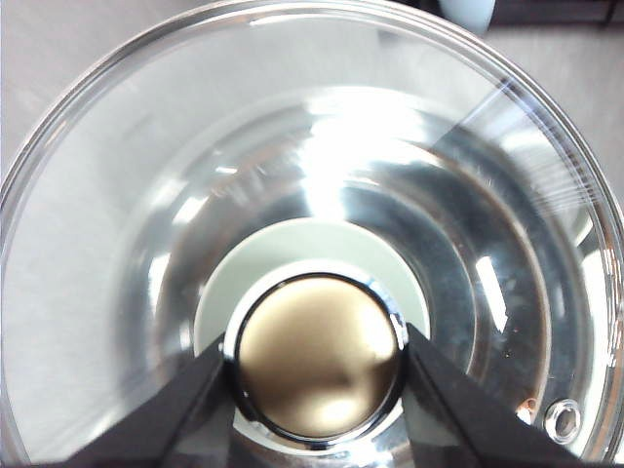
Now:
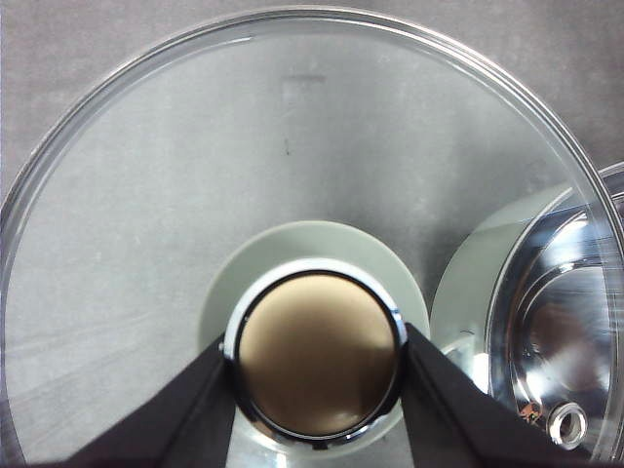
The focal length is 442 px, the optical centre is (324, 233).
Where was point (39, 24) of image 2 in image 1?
out of view
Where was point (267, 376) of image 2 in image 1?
moved
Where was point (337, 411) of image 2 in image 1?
moved
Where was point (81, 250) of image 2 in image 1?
out of view
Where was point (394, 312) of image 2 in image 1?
moved
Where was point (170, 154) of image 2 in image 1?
out of view
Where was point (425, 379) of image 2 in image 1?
on the gripper
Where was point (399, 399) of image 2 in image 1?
on the gripper
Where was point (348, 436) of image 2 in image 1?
moved
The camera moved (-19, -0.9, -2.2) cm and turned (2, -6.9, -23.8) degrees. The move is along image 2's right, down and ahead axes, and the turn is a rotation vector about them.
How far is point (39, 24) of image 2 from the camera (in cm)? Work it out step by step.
In image 1: out of view, so can't triangulate
Depth ~ 43.3 cm
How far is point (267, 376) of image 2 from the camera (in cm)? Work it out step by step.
In image 1: it moved, so can't triangulate
Depth ~ 10.5 cm
